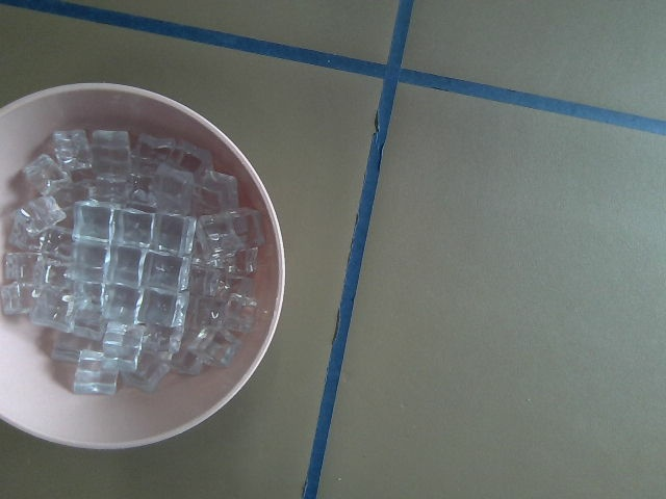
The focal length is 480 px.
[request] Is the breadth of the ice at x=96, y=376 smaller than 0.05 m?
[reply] yes
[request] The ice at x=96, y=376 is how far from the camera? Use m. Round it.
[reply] Around 0.31 m.
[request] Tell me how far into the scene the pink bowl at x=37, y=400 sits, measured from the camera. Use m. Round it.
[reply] It's roughly 0.29 m from the lens.
